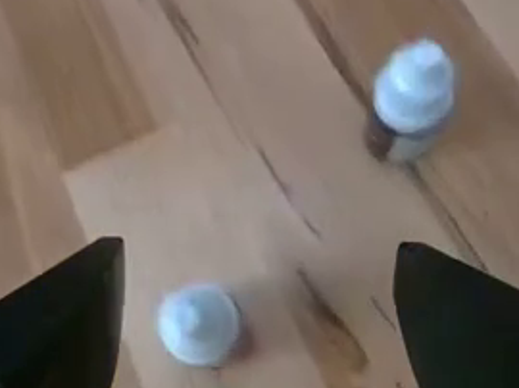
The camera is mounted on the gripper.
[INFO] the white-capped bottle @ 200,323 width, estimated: 1.9 centimetres
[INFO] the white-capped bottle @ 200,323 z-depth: 12.7 centimetres
